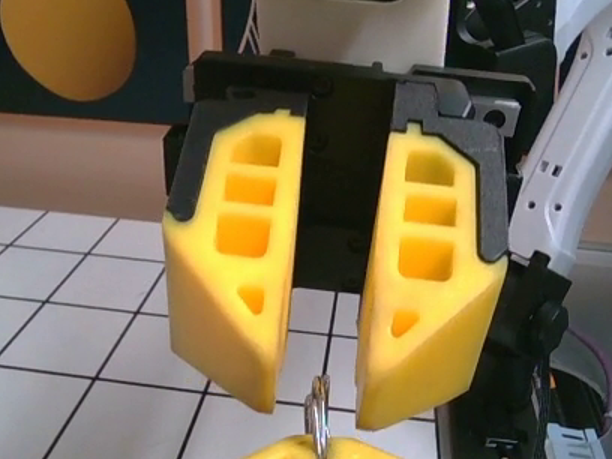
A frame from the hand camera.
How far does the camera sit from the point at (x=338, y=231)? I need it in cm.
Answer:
The camera is separated from the point at (x=338, y=231) by 17.3 centimetres.
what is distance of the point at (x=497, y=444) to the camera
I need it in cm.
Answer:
Relative to the camera, the point at (x=497, y=444) sits at a depth of 45.4 centimetres.
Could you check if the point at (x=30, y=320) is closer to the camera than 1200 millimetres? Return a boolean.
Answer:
true
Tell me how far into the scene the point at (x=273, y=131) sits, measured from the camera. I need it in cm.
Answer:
From the lens, the point at (x=273, y=131) is about 13.3 centimetres away.
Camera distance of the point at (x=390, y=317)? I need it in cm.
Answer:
Looking through the camera, the point at (x=390, y=317) is about 10.4 centimetres away.
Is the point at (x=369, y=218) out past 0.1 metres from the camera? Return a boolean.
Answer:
true
